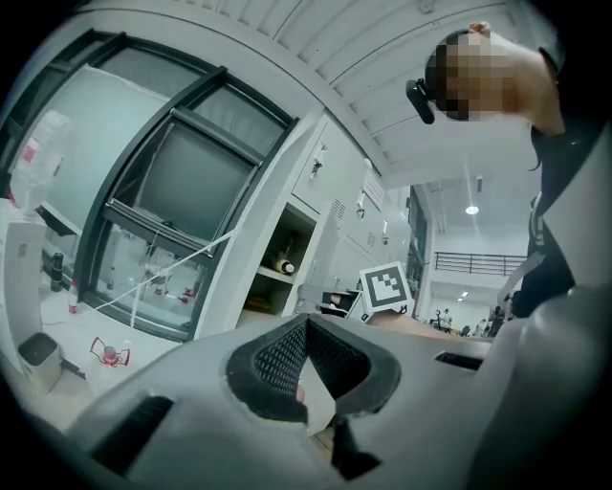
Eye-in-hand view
In the real scene, the surface at [215, 149] and the surface at [406, 189] are separated by 126.1 inches, point to point.
When the surface at [215, 149] and the surface at [298, 152] are compared by camera distance, the farther is the surface at [215, 149].
The surface at [340, 140] sits 22.7 inches from the camera.
The depth of the surface at [386, 312] is 7.5 inches.
Depth-wise, of the surface at [295, 256] and the surface at [406, 189], the nearer is the surface at [295, 256].
Looking through the camera, the surface at [403, 337] is about 2.7 inches away.
